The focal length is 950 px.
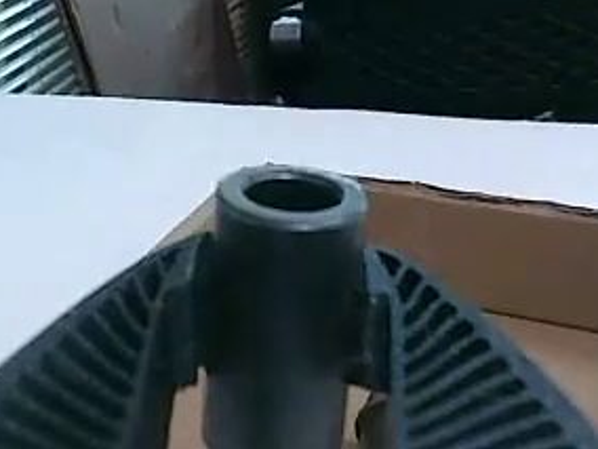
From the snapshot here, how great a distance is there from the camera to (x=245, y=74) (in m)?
1.570

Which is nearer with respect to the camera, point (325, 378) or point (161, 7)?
point (325, 378)

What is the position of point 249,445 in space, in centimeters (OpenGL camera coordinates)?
(-0.6, -2.9, -12.8)

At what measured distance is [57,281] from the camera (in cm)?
35.4

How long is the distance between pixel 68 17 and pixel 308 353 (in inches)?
41.64

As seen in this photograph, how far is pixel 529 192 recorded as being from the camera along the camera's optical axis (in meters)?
0.375

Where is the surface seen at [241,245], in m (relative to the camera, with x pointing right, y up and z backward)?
(-0.007, -0.003, -0.117)

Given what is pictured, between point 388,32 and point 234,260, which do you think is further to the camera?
point 388,32

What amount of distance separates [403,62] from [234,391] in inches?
25.99

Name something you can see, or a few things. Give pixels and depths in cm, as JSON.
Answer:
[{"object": "box", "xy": [575, 260], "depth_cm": 28.3}, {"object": "black sleeve", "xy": [287, 350], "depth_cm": 12.2}]

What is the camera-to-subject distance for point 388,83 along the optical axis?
77.4cm

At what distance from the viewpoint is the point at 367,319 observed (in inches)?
4.77

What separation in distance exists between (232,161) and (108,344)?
32.0cm

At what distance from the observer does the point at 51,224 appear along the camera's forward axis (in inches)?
15.33

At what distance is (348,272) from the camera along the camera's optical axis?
12.0 cm

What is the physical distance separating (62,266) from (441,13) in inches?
18.15

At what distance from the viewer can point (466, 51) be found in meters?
0.743

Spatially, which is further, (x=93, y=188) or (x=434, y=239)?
(x=93, y=188)
